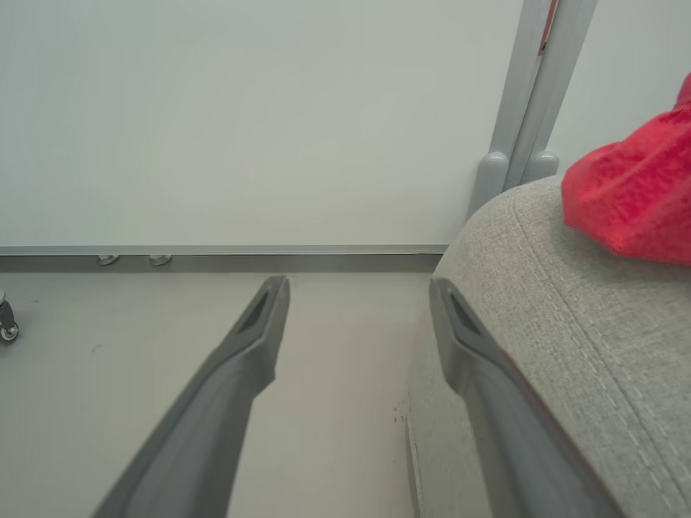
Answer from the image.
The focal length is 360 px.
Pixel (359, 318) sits 566 millimeters from the camera.
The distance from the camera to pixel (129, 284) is 672 millimeters.
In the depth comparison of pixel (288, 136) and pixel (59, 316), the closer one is pixel (288, 136).
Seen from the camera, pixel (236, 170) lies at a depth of 513 millimeters.
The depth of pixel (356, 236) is 561 millimeters.
